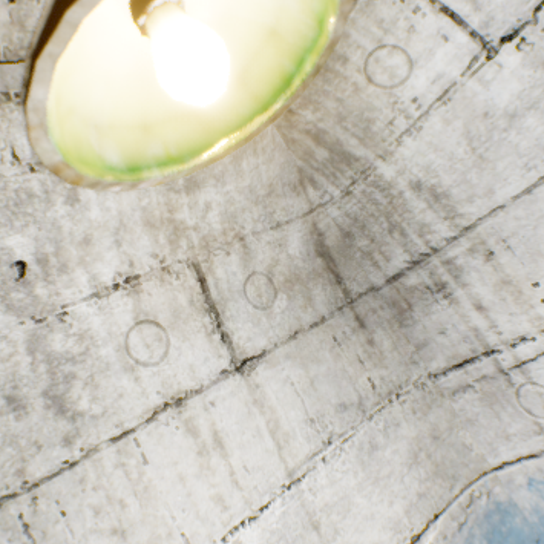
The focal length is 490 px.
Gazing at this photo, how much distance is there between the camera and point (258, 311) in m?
1.44

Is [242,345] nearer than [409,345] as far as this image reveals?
Yes

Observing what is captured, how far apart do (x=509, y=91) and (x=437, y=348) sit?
798 mm

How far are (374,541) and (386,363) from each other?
52cm

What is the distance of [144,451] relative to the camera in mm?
1149

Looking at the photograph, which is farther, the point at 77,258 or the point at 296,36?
the point at 77,258

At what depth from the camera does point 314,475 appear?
133cm

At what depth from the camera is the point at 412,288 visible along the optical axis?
1606mm

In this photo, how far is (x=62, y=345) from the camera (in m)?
1.11

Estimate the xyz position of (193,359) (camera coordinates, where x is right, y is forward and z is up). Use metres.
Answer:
(-0.21, 1.29, -0.23)

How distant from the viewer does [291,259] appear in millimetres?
1559

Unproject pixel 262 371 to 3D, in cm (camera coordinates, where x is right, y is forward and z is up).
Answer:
(-3, 139, -28)

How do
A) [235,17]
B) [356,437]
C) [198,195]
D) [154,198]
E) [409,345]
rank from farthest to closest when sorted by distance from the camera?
[409,345]
[356,437]
[198,195]
[154,198]
[235,17]

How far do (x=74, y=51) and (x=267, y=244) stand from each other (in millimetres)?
913

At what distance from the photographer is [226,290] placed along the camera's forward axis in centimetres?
140

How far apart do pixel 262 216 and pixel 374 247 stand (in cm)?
39

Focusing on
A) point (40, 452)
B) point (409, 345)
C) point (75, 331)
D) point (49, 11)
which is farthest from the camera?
point (409, 345)

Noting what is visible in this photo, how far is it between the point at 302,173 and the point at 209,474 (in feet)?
3.00

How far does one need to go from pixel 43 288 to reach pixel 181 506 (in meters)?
0.60

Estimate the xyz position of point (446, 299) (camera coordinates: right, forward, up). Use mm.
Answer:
(537, 1544, -87)

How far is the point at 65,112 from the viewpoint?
69 cm

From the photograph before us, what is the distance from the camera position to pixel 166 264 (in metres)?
1.29

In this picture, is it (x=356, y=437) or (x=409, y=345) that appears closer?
(x=356, y=437)
